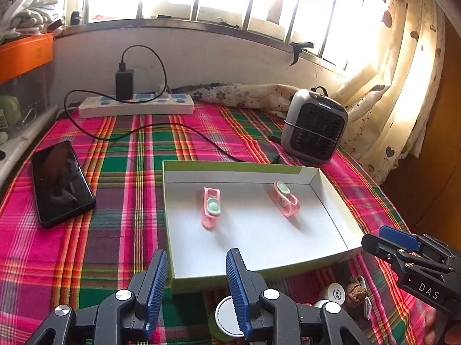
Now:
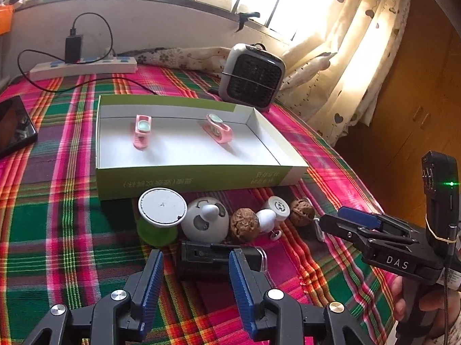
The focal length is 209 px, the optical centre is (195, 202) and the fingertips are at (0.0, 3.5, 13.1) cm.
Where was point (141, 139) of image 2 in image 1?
[211, 219]
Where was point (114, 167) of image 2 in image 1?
[191, 276]
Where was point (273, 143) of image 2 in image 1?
[337, 215]
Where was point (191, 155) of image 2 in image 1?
[259, 235]
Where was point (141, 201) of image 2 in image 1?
[218, 312]
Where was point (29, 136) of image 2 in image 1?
[86, 204]
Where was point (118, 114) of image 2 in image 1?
[183, 180]
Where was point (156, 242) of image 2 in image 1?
[225, 338]
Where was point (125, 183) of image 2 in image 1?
[200, 285]
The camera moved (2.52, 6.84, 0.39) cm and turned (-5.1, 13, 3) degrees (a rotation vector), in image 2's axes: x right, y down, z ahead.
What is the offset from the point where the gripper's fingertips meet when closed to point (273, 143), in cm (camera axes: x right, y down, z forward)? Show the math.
Match in image 1: (337, 215)
Lens distortion: too large to triangulate
Estimated depth ~ 28.8 cm
Right of the camera ~ 11.5 cm
Down from the camera ~ -8.7 cm
Offset = (right, down, depth) - fingertips = (11.5, -8.7, 28.8) - (0.0, 3.5, 13.1) = (11.5, -12.2, 15.7) cm
Would closing now pinch that exact spot? no
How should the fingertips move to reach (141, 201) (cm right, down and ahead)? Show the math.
Match in image 1: (218, 312)
Lens distortion: too large to triangulate
Estimated depth ~ 13.9 cm
Right of the camera = (x - centre x) * depth / focal length = (141 - 195) * 13.9 / 209 = -3.6 cm
Down from the camera = (y - centre y) * depth / focal length = (201 - 202) * 13.9 / 209 = -0.1 cm
Offset = (right, down, depth) - fingertips = (-3.6, -0.1, 13.9) - (0.0, 3.5, 13.1) = (-3.6, -3.6, 0.8) cm
Would closing now pinch that exact spot? no
